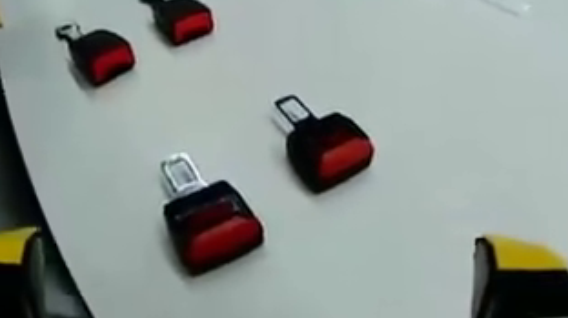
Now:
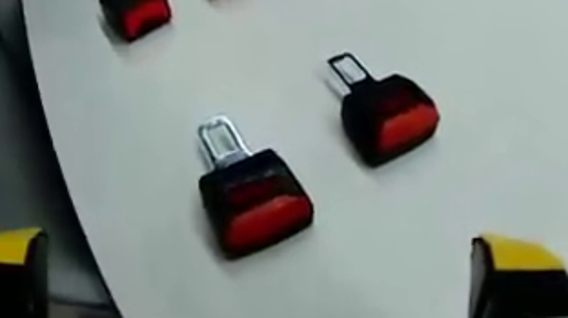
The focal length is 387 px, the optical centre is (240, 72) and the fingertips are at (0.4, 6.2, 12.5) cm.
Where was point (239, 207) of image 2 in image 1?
[197, 229]
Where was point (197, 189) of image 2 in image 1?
[161, 216]
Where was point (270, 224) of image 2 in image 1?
[225, 243]
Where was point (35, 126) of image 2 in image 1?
[9, 156]
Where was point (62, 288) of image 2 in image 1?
[46, 300]
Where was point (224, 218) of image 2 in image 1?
[186, 239]
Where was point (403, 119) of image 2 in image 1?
[340, 151]
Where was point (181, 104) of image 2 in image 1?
[144, 142]
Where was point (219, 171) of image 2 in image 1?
[180, 200]
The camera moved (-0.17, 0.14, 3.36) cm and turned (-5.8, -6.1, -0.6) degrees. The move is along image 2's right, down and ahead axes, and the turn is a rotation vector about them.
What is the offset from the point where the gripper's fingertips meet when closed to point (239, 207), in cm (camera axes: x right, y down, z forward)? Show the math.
In image 1: (197, 229)
Lens distortion: too large to triangulate
Depth ≈ 17.9 cm
Right of the camera ≈ -0.1 cm
Down from the camera ≈ 6.5 cm
From the fingertips = (right, down, depth) - fingertips = (-0.1, 6.5, 17.9) - (0.4, 6.2, 12.5) = (-0.5, 0.3, 5.4) cm
Between the fingers? no
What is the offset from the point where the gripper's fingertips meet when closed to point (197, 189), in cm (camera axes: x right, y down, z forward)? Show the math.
In image 1: (161, 216)
Lens distortion: too large to triangulate
Depth ≈ 21.9 cm
Right of the camera ≈ -2.5 cm
Down from the camera ≈ 6.9 cm
From the fingertips = (right, down, depth) - fingertips = (-2.5, 6.9, 21.9) - (0.4, 6.2, 12.5) = (-2.9, 0.7, 9.4) cm
Between the fingers? no
